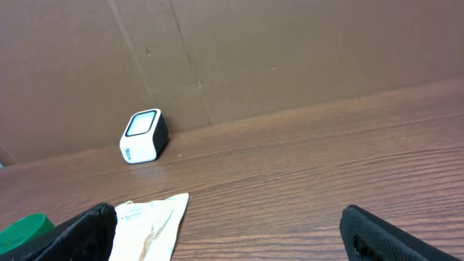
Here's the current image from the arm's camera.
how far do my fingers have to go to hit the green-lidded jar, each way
10.0 inches to the left, 6.5 inches down and 5.9 inches forward.

